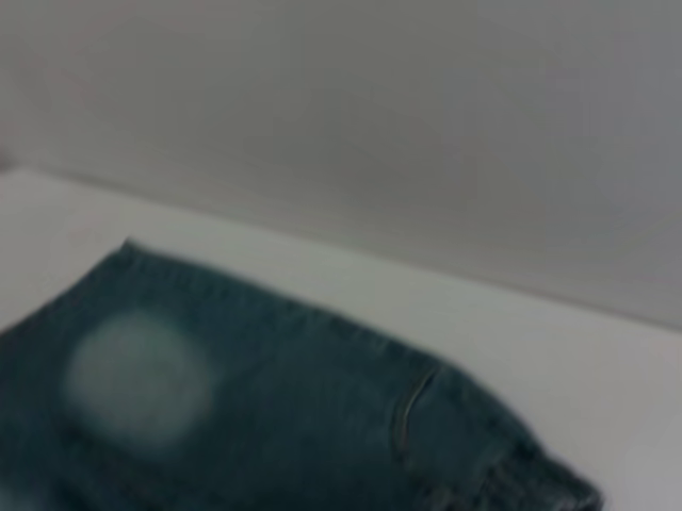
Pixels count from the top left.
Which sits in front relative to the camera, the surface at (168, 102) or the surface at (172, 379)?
surface at (172, 379)
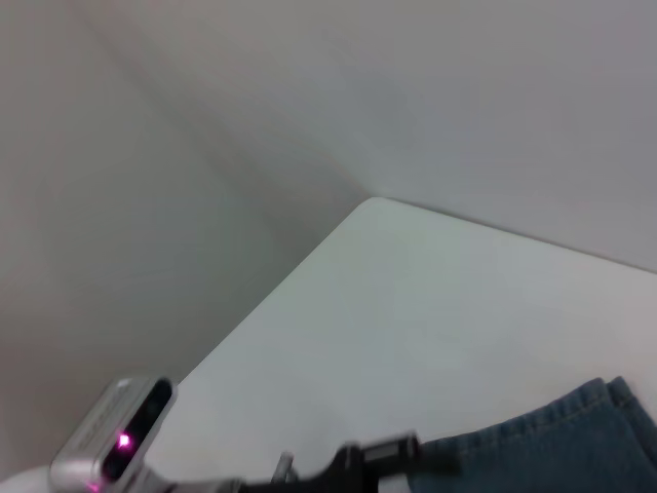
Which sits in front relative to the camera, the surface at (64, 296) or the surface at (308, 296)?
surface at (308, 296)
